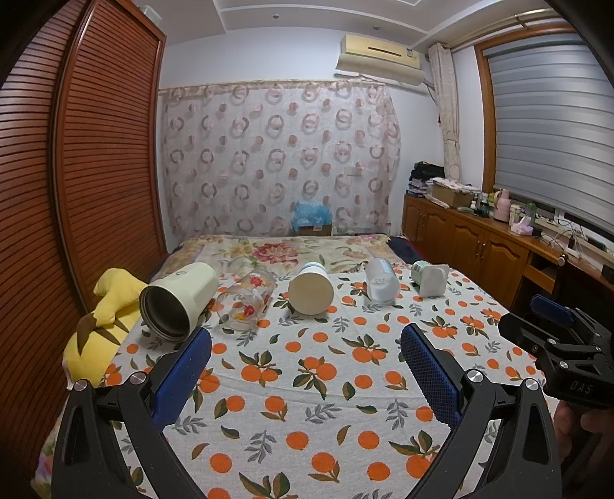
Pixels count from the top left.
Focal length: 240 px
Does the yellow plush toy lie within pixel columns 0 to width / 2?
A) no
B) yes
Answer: B
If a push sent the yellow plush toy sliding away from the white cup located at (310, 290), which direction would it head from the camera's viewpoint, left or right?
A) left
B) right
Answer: A
